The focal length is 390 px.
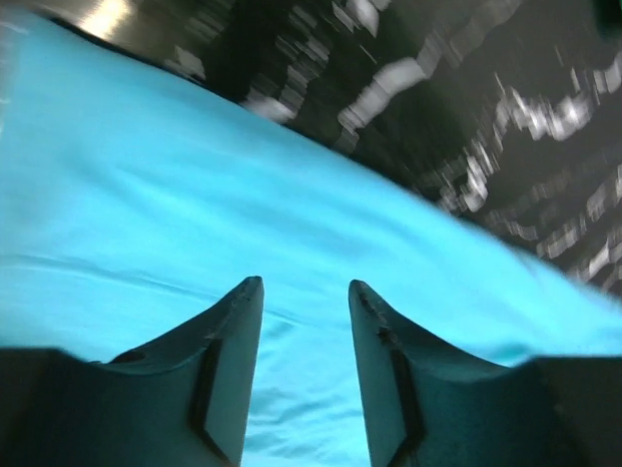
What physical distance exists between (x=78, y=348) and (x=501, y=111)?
28.3 cm

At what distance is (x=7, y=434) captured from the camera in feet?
0.10

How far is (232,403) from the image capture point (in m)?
0.10

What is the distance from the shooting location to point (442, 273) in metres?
0.27

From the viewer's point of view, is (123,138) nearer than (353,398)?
Yes

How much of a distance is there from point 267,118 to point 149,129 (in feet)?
0.18

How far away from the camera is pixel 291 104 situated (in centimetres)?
19.1

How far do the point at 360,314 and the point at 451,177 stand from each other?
0.488 ft

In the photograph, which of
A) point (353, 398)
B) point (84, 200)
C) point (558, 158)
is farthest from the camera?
point (353, 398)

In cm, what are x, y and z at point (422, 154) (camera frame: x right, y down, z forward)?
(6.4, -4.5, 22.5)

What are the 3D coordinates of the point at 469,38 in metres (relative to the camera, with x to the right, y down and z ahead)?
(0.081, -0.100, 0.199)

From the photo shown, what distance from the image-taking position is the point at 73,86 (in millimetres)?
162

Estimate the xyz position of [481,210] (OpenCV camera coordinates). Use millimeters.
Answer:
(113, -15, 260)

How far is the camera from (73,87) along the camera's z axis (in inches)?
6.38

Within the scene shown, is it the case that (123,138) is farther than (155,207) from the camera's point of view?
No

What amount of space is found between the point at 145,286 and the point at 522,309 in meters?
0.29

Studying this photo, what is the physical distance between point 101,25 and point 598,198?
0.33 m

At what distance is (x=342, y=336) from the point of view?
0.918 feet

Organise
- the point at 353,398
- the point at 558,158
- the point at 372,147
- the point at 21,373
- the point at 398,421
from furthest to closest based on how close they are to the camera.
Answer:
the point at 353,398
the point at 558,158
the point at 372,147
the point at 398,421
the point at 21,373

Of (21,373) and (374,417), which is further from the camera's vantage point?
(374,417)

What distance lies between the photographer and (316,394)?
30.5 centimetres

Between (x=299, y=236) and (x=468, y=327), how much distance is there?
172mm

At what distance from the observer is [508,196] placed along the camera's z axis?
26.0 centimetres
